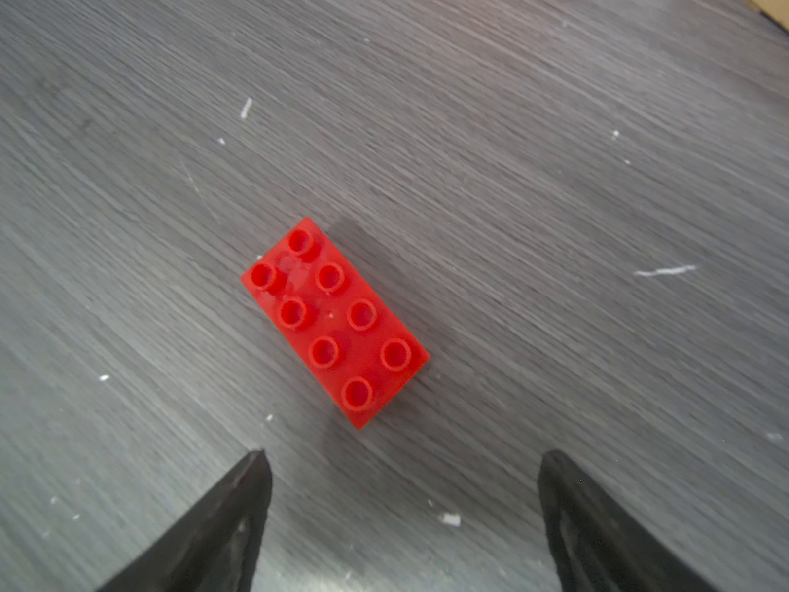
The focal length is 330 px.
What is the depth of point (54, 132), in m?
0.143
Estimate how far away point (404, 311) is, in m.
0.123
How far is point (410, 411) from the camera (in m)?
0.117
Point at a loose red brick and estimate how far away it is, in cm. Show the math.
Pixel: (335, 320)
Edges: (270, 249), (395, 394)
Size in the image = sqrt((395 - 270)^2 + (394 - 249)^2) = 191 px
True size ≈ 5.9 cm
Distance from the camera = focal length * true size / size in the image = 330 * 5.9 / 191 = 10.2 cm
